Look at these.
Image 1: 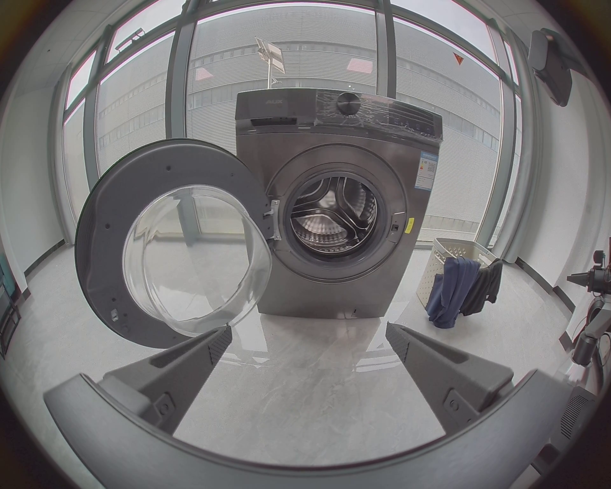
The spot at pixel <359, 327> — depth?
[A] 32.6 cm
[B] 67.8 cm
[B]
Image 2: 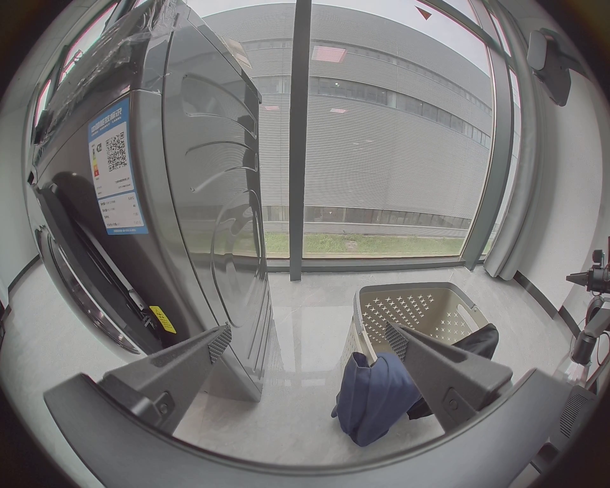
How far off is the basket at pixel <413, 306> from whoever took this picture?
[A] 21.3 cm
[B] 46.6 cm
[B]
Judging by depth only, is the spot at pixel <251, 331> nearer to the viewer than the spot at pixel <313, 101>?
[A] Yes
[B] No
[A]
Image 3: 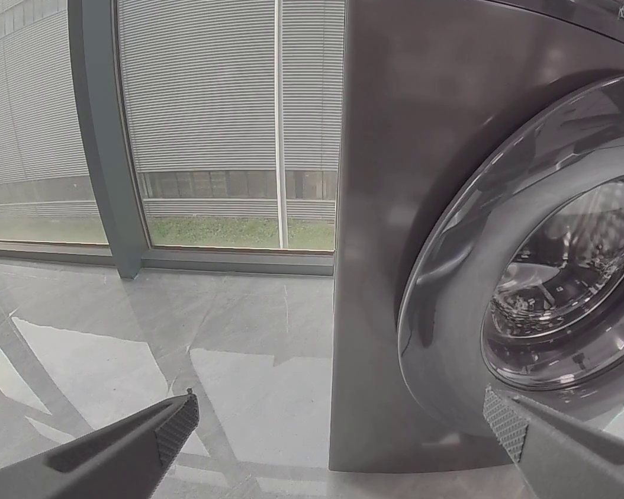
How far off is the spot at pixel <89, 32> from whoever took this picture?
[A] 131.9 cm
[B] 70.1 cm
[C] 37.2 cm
[B]
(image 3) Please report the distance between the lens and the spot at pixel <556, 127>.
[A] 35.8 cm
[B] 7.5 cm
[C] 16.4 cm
[C]
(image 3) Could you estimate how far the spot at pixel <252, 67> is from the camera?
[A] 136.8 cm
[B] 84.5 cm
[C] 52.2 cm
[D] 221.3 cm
[B]
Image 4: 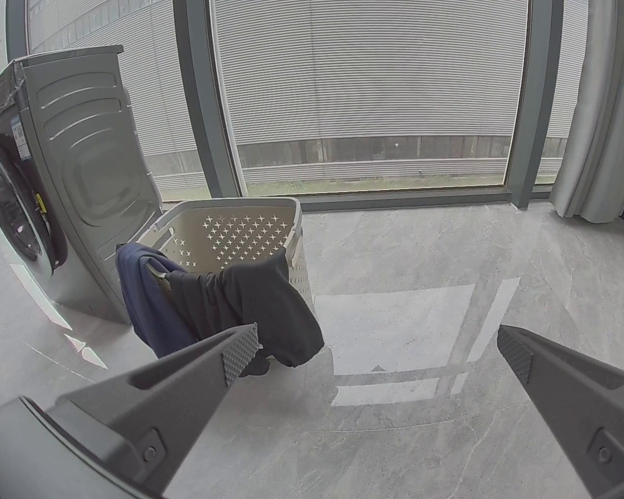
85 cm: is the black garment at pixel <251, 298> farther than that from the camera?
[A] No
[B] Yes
[A]
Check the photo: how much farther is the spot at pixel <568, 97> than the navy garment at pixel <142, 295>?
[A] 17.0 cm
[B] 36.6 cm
[A]
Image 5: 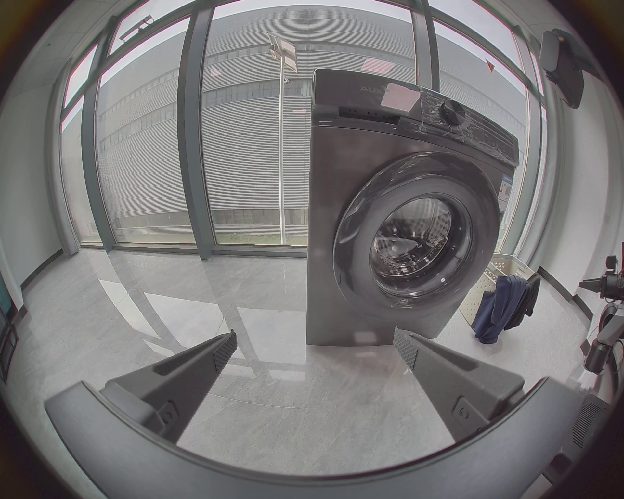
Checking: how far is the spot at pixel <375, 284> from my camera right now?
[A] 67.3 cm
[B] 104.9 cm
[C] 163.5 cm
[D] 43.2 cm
[D]
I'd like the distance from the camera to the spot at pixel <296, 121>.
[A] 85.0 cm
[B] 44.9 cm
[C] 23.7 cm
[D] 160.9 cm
[A]
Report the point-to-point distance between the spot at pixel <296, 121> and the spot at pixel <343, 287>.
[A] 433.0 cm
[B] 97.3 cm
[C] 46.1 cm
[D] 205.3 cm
[B]
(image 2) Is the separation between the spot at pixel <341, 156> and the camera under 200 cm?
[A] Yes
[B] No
[A]
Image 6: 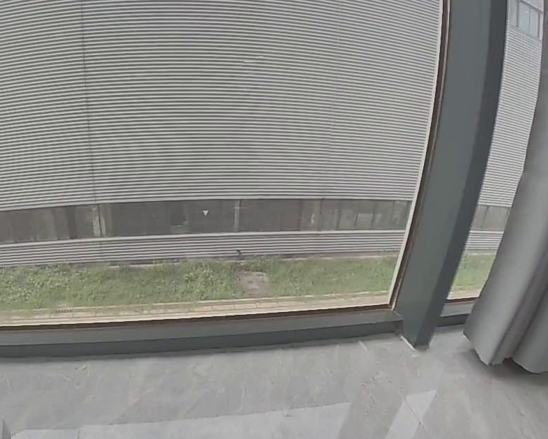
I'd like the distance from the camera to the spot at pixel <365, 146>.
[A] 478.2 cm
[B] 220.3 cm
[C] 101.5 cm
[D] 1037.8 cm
[C]
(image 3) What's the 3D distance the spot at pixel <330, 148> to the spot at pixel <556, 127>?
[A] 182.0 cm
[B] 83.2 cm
[B]
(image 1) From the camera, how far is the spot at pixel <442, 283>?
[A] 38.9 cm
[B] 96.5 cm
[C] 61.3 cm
[C]
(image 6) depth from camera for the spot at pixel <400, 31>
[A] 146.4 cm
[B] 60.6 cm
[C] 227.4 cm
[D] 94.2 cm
[D]
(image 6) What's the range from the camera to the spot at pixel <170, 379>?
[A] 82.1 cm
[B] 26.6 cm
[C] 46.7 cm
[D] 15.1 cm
[A]
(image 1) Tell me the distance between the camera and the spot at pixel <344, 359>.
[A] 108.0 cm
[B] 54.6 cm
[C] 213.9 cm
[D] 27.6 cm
[B]
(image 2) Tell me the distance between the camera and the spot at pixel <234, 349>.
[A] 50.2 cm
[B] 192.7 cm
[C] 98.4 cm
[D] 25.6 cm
[D]
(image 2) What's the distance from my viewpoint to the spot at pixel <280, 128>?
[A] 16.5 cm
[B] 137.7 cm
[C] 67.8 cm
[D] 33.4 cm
[C]
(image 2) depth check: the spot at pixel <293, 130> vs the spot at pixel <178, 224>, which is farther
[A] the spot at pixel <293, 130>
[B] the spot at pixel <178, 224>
[A]
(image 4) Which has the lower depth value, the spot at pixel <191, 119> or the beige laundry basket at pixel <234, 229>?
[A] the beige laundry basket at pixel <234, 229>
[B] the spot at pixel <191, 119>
[A]
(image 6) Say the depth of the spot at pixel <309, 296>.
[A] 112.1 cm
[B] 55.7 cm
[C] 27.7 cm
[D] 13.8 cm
[A]
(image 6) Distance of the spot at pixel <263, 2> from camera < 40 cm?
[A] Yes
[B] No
[B]
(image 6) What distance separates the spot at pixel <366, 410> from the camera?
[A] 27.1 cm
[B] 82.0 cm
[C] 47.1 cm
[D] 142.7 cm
[B]
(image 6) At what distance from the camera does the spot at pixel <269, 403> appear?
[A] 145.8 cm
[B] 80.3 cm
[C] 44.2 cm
[B]
